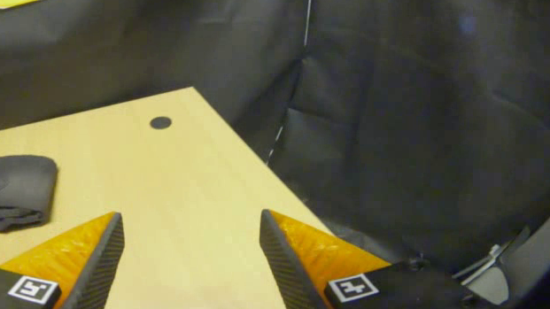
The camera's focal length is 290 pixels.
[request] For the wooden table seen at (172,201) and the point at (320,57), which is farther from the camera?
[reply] point at (320,57)
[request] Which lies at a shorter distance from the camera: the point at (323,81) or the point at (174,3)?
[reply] point at (174,3)
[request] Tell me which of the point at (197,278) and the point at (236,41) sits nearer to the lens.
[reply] point at (197,278)
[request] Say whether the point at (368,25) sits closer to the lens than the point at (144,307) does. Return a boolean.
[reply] false
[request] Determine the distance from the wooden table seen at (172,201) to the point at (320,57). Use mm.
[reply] 741
